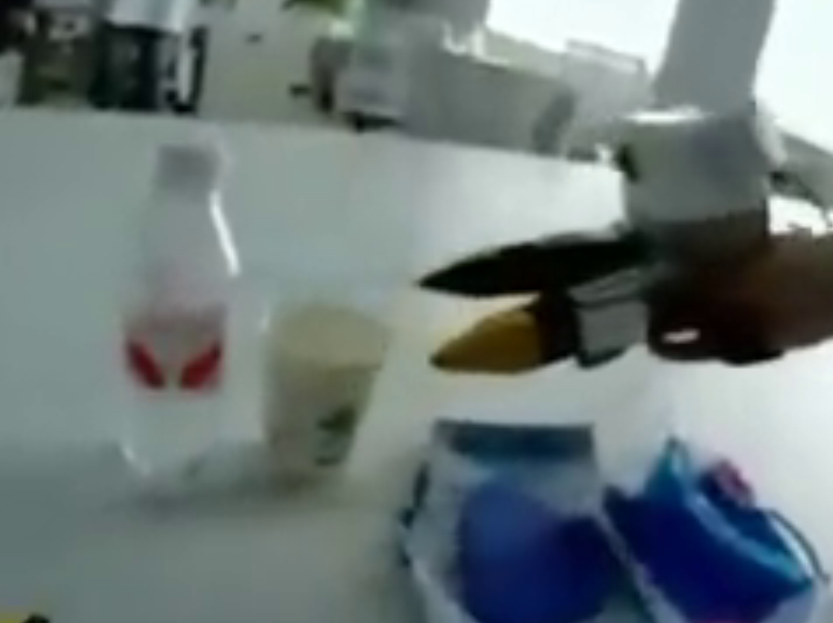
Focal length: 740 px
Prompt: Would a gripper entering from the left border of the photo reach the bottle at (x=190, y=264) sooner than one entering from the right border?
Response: Yes

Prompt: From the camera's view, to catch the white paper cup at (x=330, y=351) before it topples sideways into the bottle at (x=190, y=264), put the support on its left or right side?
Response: Left

